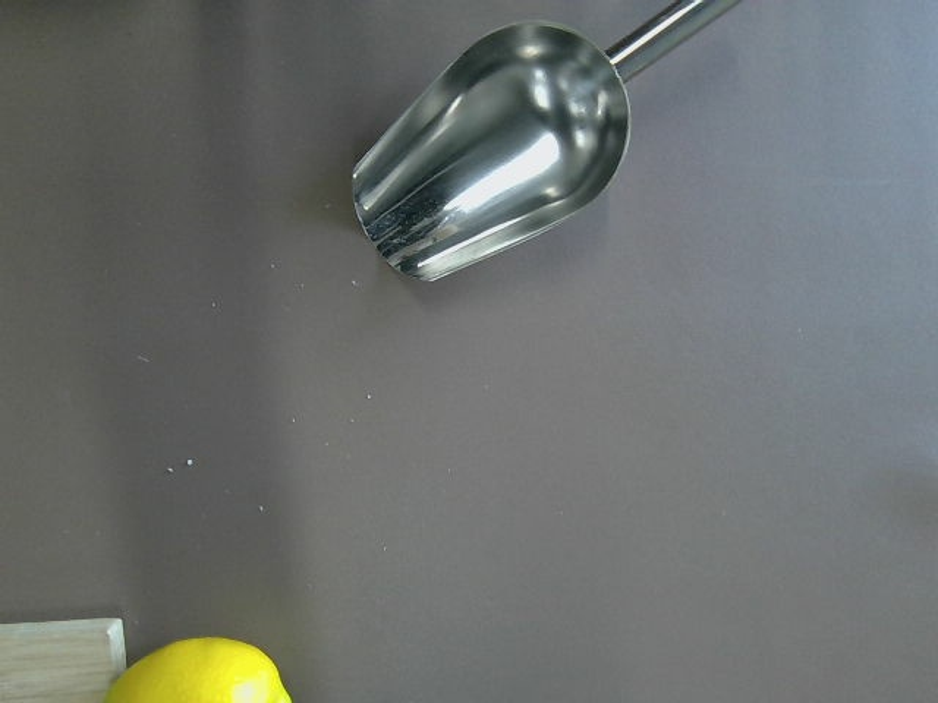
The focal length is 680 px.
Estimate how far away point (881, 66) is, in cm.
38.6
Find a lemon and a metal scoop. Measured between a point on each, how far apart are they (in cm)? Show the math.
Lemon: pixel (198, 672), depth ≈ 33.6 cm
Metal scoop: pixel (499, 147), depth ≈ 34.3 cm
Difference in the image plane ≈ 30.3 cm
Depth difference = 34.3 - 33.6 = 0.7 cm
Straight-line distance = √(difference in the image plane² + depth difference²) = √(30.3² + 0.7²) = 30.3 cm
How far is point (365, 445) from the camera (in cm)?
37.4
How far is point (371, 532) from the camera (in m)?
0.378
